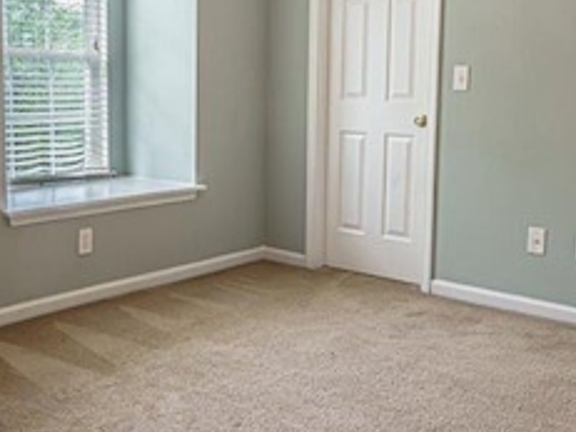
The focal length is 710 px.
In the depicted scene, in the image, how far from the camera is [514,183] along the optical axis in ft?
11.9

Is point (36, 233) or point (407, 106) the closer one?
point (36, 233)

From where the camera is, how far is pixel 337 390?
8.96 feet

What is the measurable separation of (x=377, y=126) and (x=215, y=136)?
3.19 ft

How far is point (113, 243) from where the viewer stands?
3.76m

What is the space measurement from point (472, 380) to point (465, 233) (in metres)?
1.16

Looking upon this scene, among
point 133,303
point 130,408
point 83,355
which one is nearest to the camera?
point 130,408

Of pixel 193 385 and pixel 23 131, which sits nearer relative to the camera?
pixel 193 385

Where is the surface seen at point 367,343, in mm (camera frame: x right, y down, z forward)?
(356, 550, 3240)

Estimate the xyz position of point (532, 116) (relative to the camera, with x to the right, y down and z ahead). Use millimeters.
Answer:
(1221, -510, 3522)

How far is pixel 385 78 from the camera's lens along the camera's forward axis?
13.5ft

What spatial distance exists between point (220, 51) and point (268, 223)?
118 cm

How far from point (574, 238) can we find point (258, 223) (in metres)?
1.97

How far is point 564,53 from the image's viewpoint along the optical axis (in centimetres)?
339

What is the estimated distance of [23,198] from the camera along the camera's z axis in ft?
11.9

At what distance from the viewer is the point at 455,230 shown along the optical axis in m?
3.87

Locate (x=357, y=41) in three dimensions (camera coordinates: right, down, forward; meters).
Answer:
(0.42, -1.06, 4.17)

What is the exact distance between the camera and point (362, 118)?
4.23 meters

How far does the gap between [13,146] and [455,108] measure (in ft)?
7.90

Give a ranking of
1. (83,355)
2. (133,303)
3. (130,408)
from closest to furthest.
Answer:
(130,408) → (83,355) → (133,303)

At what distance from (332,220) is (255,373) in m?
1.77

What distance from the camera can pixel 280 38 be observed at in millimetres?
4408

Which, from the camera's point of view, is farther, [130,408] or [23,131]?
[23,131]
